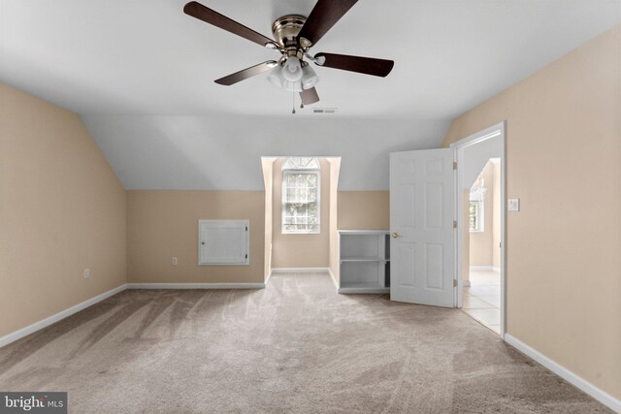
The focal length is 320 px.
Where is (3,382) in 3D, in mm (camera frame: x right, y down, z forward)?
(-2223, 1271, 2285)

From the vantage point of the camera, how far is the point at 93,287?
416cm

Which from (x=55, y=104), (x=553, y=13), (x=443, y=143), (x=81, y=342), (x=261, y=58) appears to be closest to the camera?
(x=553, y=13)

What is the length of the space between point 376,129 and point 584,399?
10.8ft

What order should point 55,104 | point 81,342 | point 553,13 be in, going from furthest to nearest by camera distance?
point 55,104, point 81,342, point 553,13

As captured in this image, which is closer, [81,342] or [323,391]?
[323,391]

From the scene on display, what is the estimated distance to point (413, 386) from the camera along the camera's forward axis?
228 centimetres

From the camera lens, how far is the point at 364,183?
489 centimetres

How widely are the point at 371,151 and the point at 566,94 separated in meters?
2.39

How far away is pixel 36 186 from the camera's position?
324 cm

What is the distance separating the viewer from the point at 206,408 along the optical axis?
202 cm

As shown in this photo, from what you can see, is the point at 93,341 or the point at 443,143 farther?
the point at 443,143

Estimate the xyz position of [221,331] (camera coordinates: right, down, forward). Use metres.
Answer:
(-0.92, 1.29, 3.27)

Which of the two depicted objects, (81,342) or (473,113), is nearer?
(81,342)

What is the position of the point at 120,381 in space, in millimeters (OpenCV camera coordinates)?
(-1395, 1285, 2322)

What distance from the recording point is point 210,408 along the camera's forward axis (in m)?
2.02

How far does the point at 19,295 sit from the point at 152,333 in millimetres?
1289

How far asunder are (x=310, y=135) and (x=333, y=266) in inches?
93.6

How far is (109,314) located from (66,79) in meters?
2.59

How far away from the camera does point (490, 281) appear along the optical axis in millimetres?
5465

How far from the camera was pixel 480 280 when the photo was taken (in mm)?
5543

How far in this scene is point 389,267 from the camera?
4977 mm

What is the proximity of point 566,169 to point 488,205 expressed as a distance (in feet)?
14.8
